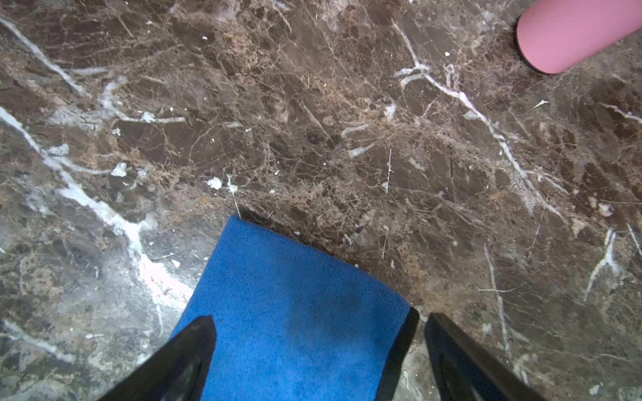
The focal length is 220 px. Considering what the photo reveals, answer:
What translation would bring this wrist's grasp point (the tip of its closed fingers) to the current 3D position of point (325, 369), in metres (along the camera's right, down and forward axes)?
(0.003, 0.055, 0.053)

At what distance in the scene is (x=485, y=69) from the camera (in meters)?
0.206

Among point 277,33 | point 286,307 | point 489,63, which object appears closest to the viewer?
point 286,307

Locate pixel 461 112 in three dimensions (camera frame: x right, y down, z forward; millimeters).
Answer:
(125, -71, 199)

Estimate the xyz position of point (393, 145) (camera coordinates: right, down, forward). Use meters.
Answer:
(0.061, -0.041, 0.186)

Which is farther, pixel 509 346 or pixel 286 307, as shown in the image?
pixel 509 346

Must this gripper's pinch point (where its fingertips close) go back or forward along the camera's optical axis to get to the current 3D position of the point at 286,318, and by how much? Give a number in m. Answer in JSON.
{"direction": "forward", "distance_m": 0.054}

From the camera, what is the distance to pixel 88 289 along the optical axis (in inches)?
5.78

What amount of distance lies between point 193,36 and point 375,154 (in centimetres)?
16.4

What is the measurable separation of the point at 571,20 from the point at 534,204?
137mm

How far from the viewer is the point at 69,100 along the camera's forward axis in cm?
15.5

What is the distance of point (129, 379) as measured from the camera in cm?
6.2

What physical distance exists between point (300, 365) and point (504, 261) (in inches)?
7.24

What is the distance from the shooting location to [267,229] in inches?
6.56

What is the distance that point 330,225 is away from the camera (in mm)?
173

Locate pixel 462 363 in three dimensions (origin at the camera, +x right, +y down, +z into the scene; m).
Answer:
(0.046, 0.050, 0.073)

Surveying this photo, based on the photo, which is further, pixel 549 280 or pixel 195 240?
pixel 549 280

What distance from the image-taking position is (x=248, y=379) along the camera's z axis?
0.474 feet

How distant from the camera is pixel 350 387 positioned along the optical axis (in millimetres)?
149

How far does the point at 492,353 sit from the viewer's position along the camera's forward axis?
7.19 inches

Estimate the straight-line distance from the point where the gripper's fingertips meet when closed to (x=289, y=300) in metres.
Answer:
0.060

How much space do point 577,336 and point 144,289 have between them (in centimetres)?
35.0

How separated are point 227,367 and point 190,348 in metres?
0.084

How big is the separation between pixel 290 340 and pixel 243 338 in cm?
3.0

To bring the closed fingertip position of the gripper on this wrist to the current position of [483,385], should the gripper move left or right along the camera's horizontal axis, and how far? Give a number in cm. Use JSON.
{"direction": "right", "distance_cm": 4.6}

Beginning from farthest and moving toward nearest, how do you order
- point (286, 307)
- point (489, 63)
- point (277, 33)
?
point (489, 63)
point (277, 33)
point (286, 307)

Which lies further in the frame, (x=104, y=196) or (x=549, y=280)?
(x=549, y=280)
